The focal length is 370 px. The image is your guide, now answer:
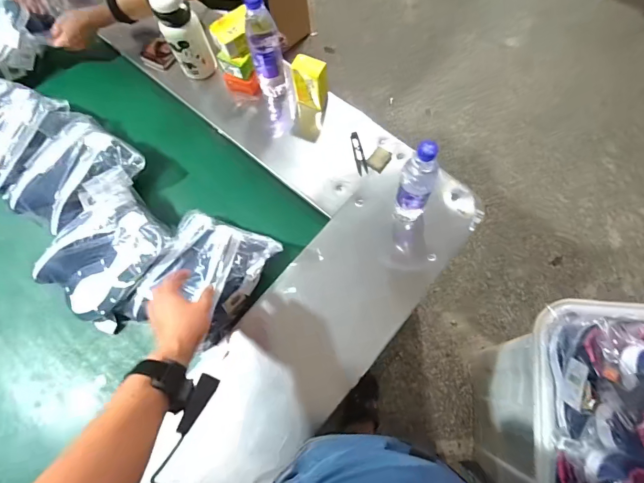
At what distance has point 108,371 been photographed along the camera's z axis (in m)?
0.734

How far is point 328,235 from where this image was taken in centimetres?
75.9

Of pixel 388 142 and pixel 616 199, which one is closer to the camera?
pixel 388 142

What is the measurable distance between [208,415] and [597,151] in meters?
1.868

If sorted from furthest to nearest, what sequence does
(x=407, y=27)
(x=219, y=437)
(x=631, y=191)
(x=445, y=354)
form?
(x=407, y=27) > (x=631, y=191) > (x=445, y=354) > (x=219, y=437)

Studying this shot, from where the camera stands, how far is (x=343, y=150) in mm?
815

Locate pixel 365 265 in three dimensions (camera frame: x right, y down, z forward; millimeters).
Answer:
(91, 49, 740)

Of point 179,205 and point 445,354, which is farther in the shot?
point 445,354

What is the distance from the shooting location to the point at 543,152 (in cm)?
157.0

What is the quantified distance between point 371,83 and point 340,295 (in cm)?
135.8

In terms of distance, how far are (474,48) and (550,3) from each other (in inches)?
18.91

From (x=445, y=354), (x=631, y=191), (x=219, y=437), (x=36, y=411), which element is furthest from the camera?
(x=631, y=191)

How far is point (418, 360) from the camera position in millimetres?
1324

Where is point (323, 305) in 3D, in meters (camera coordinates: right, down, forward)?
(0.007, 0.126, 0.722)

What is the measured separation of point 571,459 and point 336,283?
49.9 centimetres

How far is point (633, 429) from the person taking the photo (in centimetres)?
48.7

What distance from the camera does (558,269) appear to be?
4.579ft

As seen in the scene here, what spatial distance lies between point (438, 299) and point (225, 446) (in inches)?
37.74

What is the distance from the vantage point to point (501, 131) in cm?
168.4

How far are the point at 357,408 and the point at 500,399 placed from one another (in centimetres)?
47.4

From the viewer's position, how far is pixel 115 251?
0.706 m

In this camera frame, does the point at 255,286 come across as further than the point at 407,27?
No

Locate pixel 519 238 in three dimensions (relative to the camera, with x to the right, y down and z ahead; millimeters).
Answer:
(810, -11, 1437)
